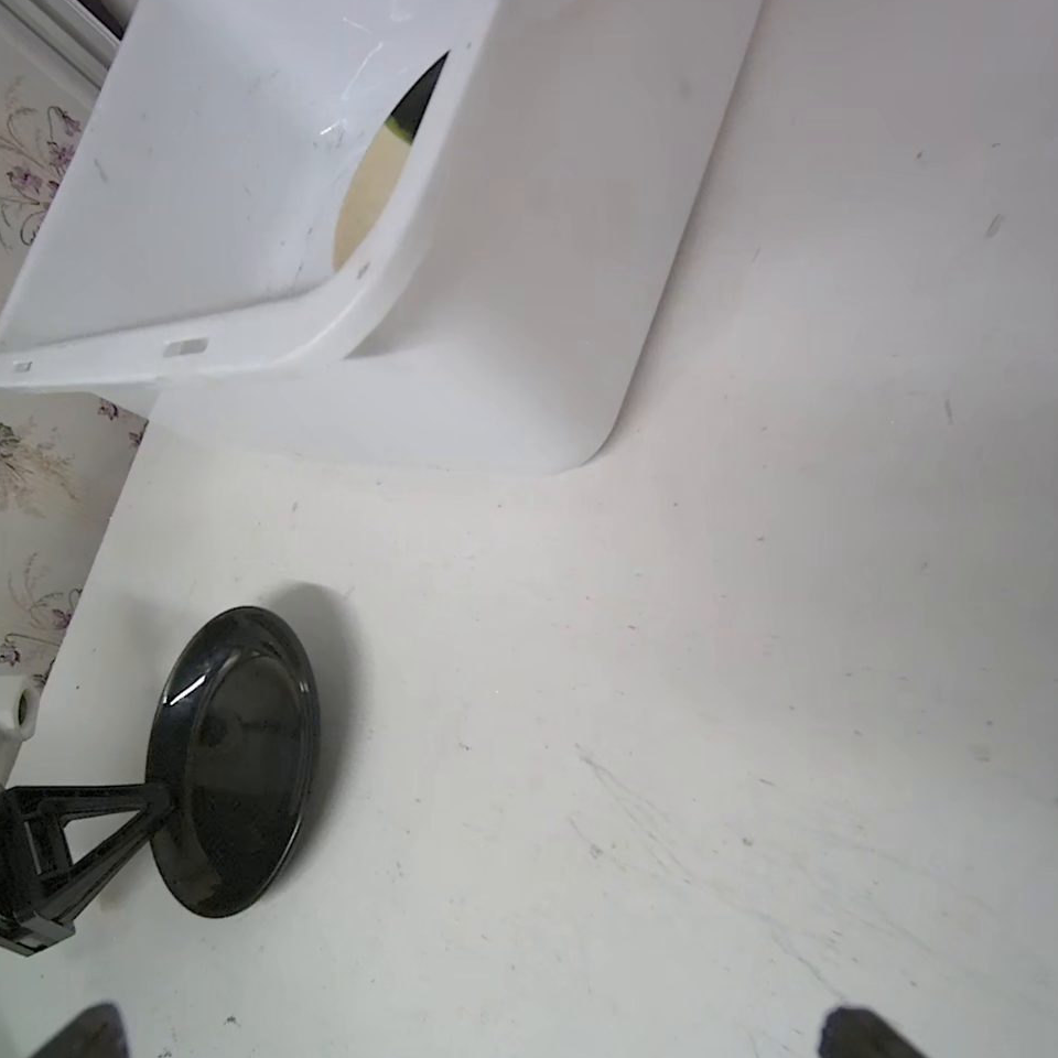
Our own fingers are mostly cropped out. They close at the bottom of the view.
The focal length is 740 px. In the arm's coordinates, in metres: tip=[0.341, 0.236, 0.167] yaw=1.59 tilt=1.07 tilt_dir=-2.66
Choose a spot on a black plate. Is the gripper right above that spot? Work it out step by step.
Black plate: pixel (237, 722)
Where the gripper would land: (820, 1013)
Error right in the image ≈ -0.283 m
Error up in the image ≈ 0.135 m
Image right, in the arm's axes = (cos(yaw), sin(yaw)) = (cos(1.59), sin(1.59)) = (-0.019, 1.000)
Image up, in the arm's axes = (-sin(yaw), cos(yaw)) = (-1.000, -0.019)
Move = error right × image right + error up × image up = -0.283 × (-0.019, 1.000) + 0.135 × (-1.000, -0.019) = (-0.130, -0.286) m
Target = tip + move = (0.341, 0.236) + (-0.130, -0.286) = (0.211, -0.050) m
Length of the move = √((-0.130)² + (-0.286)²) = 0.314 m
Lined up (within 0.02 m)? 0.314 ≥ 0.02, so no
